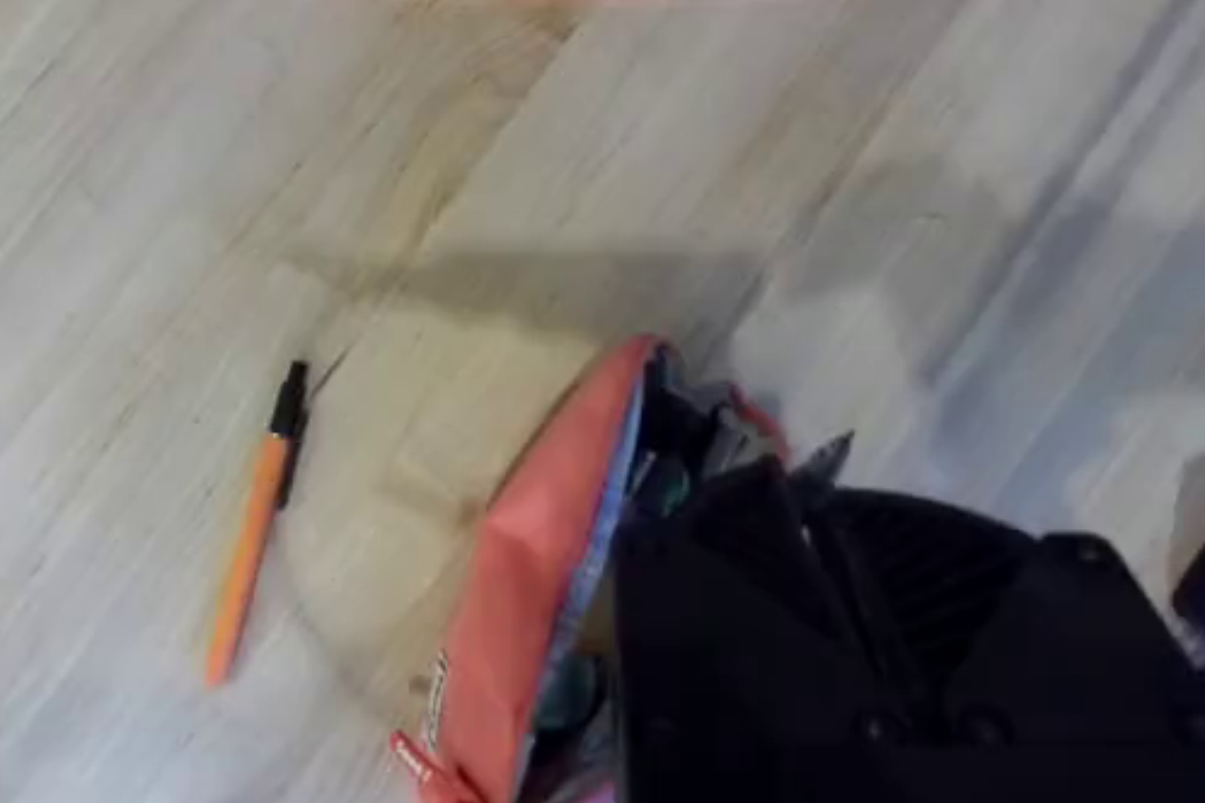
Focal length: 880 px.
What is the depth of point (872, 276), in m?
0.41
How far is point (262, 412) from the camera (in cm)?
38.5
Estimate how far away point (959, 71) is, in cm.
40.7
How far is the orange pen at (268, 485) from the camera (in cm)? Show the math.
Real size: about 14.4 cm
Opposite edges: (214, 684), (303, 362)
Size in the image = sqrt((303 - 214)^2 + (684 - 362)^2) = 334 px
Depth = focal length * real size / size in the image = 880 * 14.4 / 334 = 37.9 cm
